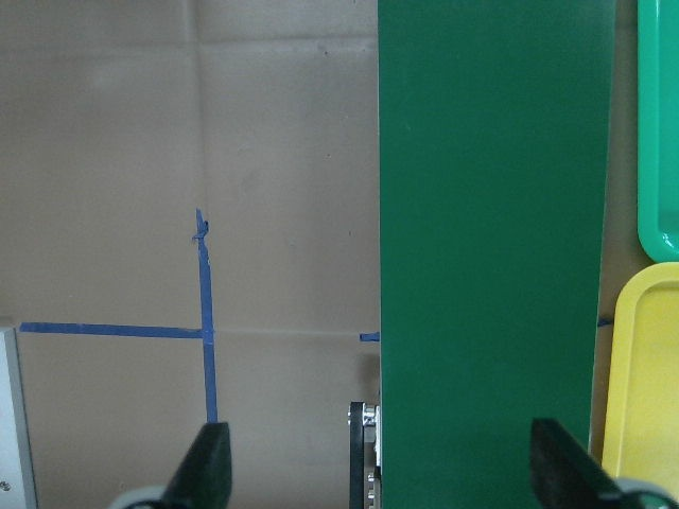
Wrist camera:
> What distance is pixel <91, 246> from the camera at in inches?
Pixel <91, 246> sits about 17.5 in away.
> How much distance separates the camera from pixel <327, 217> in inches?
The depth is 16.4 in.
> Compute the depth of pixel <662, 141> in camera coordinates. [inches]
Roughly 14.7 in from the viewpoint.
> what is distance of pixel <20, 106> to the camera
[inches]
The depth is 17.0 in.
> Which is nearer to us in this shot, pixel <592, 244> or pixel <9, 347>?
Pixel <592, 244> is closer to the camera.
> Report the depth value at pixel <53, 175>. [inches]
Roughly 17.2 in.
